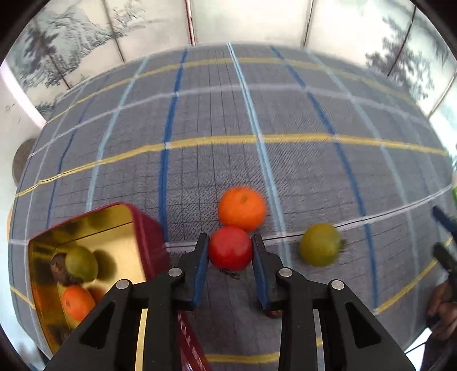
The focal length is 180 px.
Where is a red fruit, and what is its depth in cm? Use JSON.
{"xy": [230, 249], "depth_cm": 10.4}
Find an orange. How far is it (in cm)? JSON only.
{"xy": [242, 208], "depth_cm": 12.6}
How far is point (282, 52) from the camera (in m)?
0.295
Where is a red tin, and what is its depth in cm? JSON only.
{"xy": [148, 237], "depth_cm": 11.2}
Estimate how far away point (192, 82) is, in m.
0.237
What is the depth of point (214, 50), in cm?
29.4
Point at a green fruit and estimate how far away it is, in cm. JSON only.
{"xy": [320, 245], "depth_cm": 11.4}
